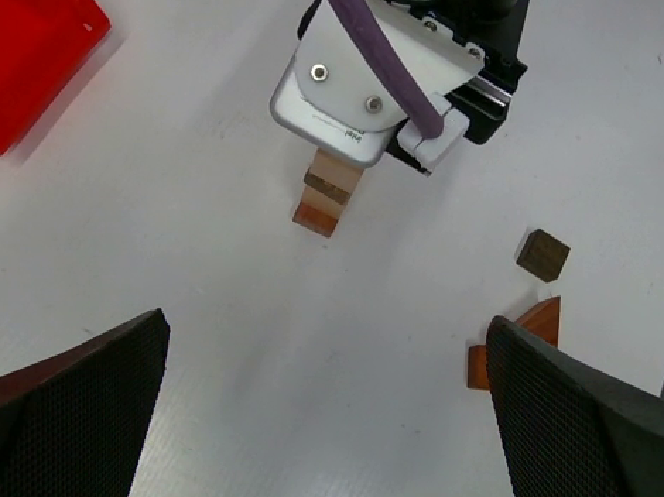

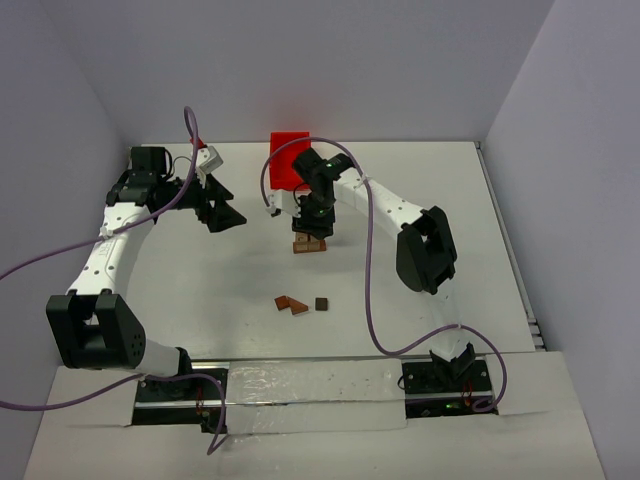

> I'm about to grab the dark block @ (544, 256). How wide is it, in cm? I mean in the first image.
Best guess: 3.5 cm.
